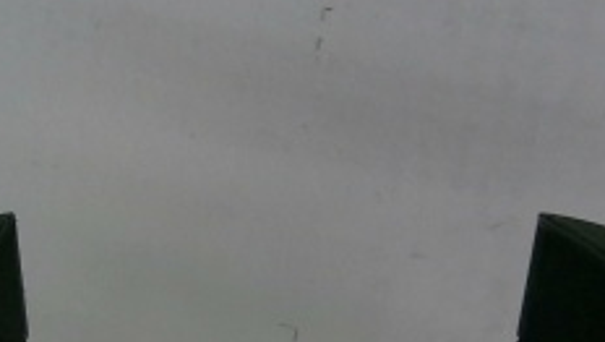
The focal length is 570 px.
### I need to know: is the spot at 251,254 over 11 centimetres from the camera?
Yep.

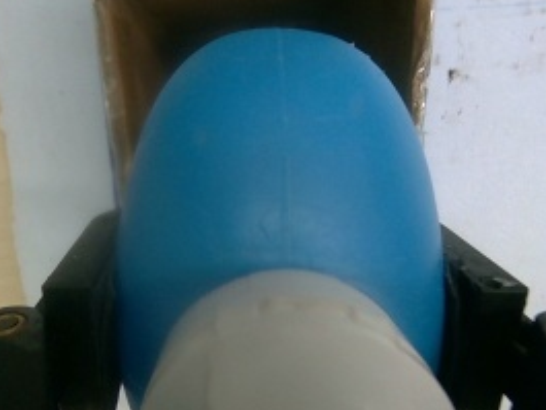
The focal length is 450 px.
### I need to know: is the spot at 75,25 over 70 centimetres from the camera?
Nope.

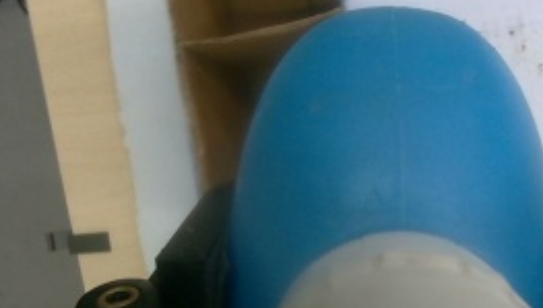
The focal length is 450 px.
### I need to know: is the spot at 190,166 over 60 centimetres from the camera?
Nope.

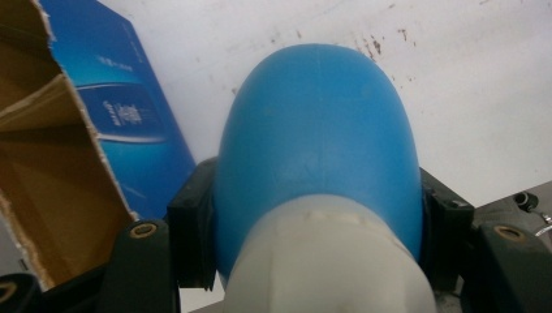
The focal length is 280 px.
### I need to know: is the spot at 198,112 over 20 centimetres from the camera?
Yep.

